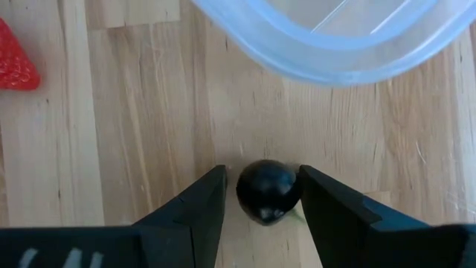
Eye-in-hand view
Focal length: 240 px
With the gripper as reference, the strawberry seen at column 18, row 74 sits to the left.
